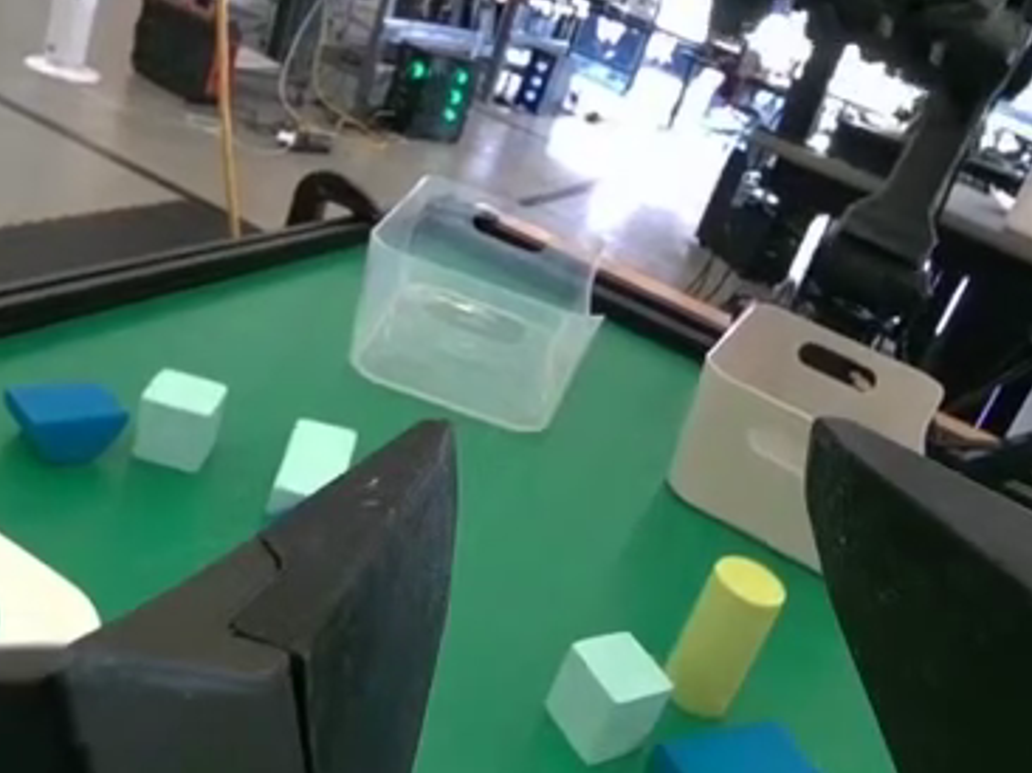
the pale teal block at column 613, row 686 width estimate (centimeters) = 4.0
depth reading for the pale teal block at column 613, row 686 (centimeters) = 32.3
